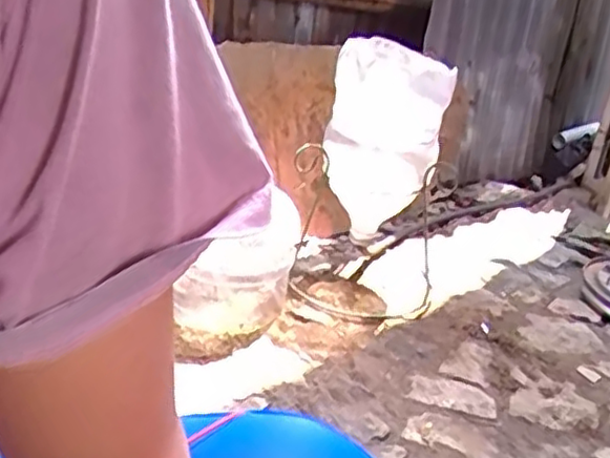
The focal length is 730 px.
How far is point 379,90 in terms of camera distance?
1415 millimetres

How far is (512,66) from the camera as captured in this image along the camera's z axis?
2055mm

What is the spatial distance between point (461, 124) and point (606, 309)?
2.365ft

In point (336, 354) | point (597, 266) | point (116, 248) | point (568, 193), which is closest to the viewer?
point (116, 248)

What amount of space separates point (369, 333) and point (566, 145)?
124.9 cm

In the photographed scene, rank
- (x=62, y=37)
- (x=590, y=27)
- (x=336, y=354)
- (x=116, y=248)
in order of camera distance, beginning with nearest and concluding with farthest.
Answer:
(x=62, y=37) < (x=116, y=248) < (x=336, y=354) < (x=590, y=27)

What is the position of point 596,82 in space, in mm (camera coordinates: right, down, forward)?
(848, -425, 2085)

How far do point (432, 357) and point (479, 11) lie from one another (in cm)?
96.0

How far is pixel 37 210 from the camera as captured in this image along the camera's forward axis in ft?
0.768

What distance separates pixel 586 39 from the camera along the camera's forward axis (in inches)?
78.52

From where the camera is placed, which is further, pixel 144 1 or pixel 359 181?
pixel 359 181

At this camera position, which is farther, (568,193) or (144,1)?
(568,193)

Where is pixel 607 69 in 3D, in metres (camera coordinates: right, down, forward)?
(0.837, -0.441, 1.988)

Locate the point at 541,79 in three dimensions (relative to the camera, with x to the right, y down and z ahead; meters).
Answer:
(0.698, -0.442, 2.129)

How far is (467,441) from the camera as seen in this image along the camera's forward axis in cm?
125.6

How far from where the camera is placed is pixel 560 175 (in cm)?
245.5

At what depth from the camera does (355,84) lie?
1348 mm

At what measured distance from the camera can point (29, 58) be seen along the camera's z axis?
0.213m

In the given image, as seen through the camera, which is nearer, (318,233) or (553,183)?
(318,233)

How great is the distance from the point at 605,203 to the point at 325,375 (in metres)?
1.274

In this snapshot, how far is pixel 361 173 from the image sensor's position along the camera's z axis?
1534 millimetres

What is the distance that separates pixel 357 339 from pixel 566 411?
1.377 feet

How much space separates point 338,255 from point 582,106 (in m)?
0.964
